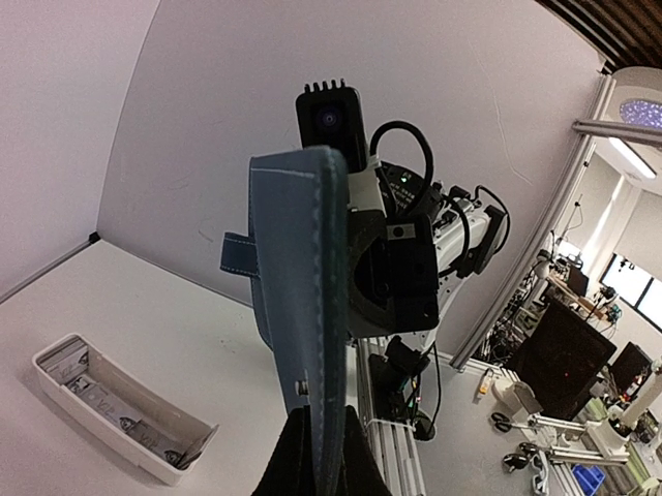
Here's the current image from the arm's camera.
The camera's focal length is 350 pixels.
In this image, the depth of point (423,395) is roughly 74.2 cm.
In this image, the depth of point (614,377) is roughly 320.2 cm.
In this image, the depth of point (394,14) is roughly 62.6 cm.
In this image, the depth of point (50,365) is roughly 36.9 cm.
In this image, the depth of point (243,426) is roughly 50.8 cm.
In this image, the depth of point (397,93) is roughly 68.7 cm.
